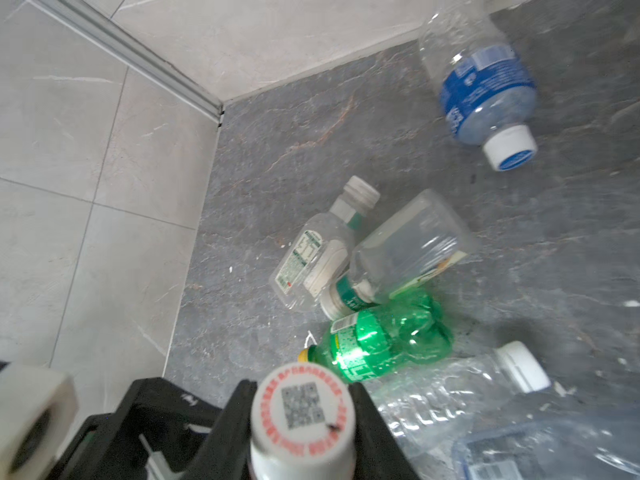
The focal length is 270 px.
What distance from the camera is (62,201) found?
448mm

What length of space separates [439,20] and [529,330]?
277mm

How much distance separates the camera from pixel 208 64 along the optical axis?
1.695ft

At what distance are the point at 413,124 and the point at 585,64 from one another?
14.1cm

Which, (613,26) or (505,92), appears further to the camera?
(613,26)

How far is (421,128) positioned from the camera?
323 mm

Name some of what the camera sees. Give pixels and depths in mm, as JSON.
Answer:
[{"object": "white cap", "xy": [303, 409], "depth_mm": 73}]

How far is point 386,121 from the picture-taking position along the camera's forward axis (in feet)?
1.15

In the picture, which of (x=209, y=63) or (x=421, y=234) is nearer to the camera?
(x=421, y=234)

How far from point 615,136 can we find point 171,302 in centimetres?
74.0

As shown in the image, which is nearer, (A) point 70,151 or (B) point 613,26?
(B) point 613,26

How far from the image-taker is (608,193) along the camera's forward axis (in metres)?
0.23

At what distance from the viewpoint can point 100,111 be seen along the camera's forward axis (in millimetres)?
479

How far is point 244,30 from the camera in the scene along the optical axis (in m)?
0.42

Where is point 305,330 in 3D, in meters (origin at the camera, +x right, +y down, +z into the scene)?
(-0.022, 0.115, 0.364)

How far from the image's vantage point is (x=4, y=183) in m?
0.39

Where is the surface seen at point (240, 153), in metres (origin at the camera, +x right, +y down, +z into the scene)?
(-0.161, -0.160, 0.525)

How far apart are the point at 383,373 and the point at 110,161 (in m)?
0.59
